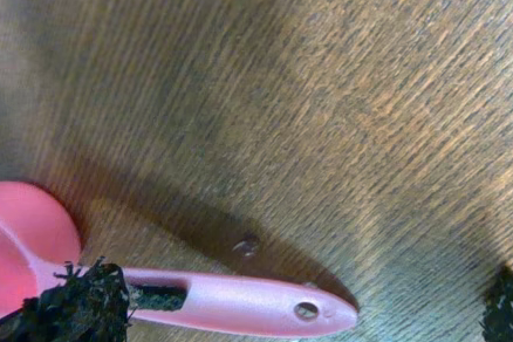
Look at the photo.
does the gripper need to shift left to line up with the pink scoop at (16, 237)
yes

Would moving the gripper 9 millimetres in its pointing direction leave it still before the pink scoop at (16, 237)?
yes

